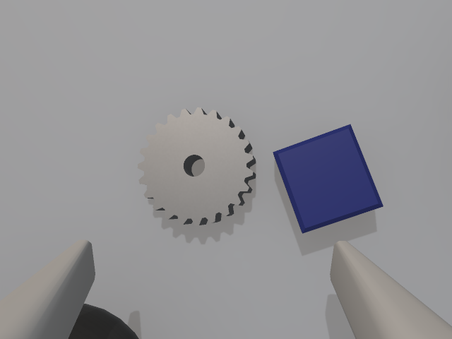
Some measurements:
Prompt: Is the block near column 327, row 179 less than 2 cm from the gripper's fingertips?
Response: no

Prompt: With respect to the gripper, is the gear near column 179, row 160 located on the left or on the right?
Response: left

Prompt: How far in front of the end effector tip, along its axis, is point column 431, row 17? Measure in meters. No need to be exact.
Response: 0.05 m

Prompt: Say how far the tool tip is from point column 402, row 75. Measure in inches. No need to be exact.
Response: 3 in

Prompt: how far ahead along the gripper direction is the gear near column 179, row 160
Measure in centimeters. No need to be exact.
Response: 4 cm

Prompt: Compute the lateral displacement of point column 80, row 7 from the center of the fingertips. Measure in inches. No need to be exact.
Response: 2 in left

